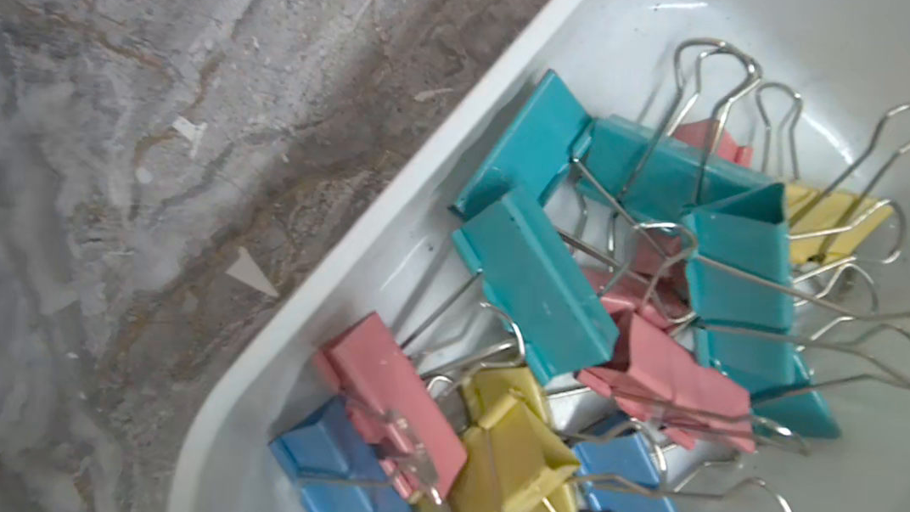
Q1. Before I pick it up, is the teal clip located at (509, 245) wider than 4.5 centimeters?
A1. nope

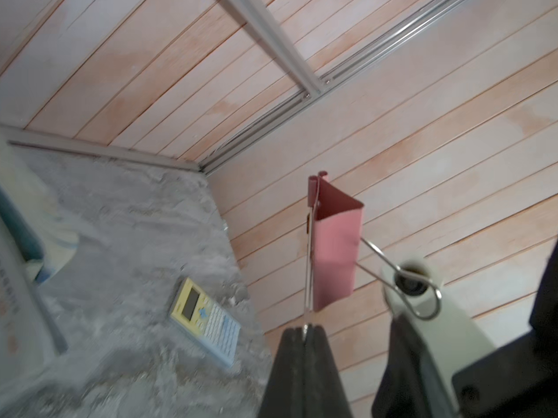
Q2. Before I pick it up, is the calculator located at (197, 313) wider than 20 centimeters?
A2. nope

